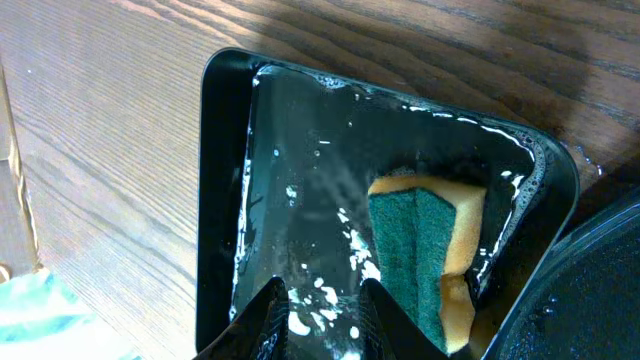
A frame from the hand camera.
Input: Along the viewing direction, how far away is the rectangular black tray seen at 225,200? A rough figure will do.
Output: The distance from the camera to the rectangular black tray seen at 225,200 is 24cm.
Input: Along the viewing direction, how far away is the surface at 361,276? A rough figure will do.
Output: The distance from the camera to the surface at 361,276 is 21cm.
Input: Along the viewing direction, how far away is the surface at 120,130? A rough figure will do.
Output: The distance from the camera to the surface at 120,130 is 32cm.
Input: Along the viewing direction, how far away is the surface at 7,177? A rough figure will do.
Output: The distance from the camera to the surface at 7,177 is 48cm.
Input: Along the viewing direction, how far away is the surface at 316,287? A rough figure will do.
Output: The distance from the camera to the surface at 316,287 is 24cm.
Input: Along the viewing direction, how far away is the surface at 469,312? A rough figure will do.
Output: The distance from the camera to the surface at 469,312 is 16cm.
